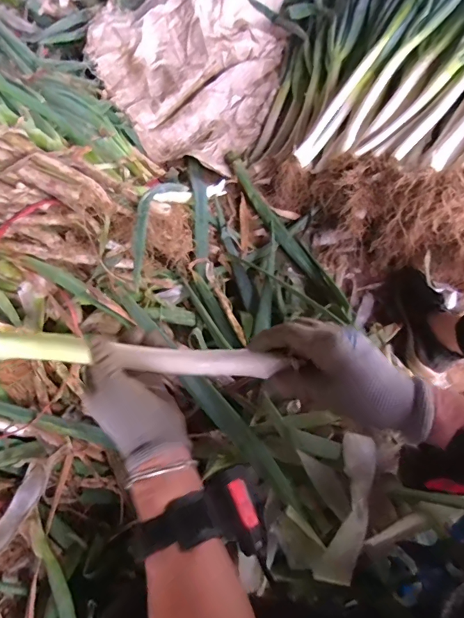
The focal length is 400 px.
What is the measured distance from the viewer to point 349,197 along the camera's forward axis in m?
0.867

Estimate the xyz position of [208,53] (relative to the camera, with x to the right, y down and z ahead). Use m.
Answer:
(-0.069, -0.747, 1.175)

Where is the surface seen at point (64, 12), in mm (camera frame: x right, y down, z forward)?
(-545, -964, 1305)

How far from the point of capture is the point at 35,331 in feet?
2.282

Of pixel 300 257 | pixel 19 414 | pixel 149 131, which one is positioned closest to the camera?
pixel 19 414

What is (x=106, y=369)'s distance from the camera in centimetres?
35.2

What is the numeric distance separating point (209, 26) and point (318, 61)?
354mm

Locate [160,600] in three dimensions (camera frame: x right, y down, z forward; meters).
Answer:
(-0.049, 0.199, 0.275)

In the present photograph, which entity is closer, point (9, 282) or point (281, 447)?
point (281, 447)

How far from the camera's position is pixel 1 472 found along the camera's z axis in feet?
2.239

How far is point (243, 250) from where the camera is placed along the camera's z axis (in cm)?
91.2

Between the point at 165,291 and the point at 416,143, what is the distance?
612 millimetres

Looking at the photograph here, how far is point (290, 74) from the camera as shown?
1.172 meters

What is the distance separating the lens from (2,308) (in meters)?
0.708

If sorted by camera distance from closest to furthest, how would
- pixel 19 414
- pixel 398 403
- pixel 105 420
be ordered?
1. pixel 398 403
2. pixel 105 420
3. pixel 19 414

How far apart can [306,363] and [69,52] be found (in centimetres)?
133.5

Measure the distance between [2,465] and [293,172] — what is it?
2.709ft

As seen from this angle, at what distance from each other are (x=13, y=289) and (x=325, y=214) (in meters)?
0.682

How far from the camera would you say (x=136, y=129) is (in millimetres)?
1041

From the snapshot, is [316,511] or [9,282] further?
[9,282]

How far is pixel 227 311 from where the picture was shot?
2.582 ft

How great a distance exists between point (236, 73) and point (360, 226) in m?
0.651

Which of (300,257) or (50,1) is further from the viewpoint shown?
(50,1)
